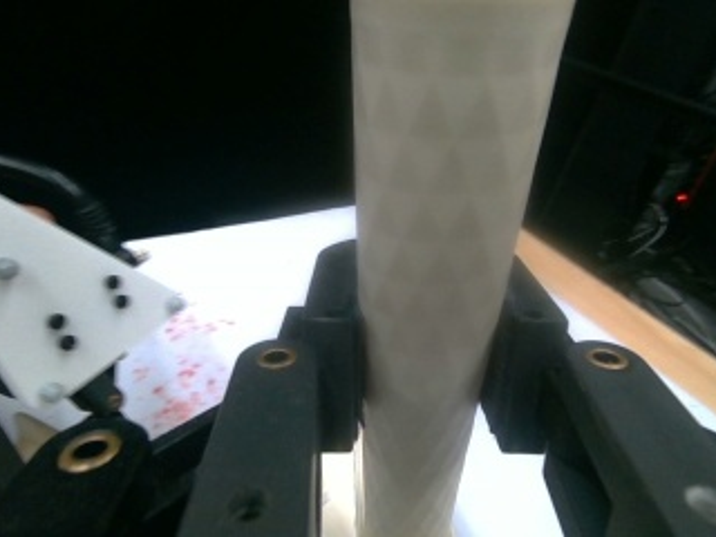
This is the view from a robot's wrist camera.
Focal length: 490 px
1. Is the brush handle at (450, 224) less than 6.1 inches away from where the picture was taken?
Yes.
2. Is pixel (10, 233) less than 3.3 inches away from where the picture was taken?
No.
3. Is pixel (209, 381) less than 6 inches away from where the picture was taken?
No.
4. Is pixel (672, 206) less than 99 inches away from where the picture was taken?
Yes.
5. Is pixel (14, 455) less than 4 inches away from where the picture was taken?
No.
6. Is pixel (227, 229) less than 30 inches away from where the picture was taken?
Yes.
